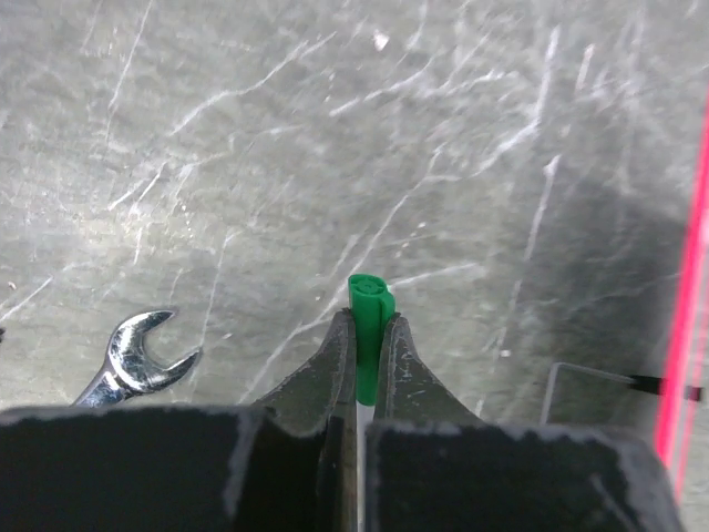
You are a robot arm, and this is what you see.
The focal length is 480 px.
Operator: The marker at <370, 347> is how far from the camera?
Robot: Somewhere near 11.2 centimetres.
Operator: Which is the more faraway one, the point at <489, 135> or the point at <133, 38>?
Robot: I think the point at <489, 135>.
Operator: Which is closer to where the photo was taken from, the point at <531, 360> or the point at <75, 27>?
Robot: The point at <75, 27> sits closer.
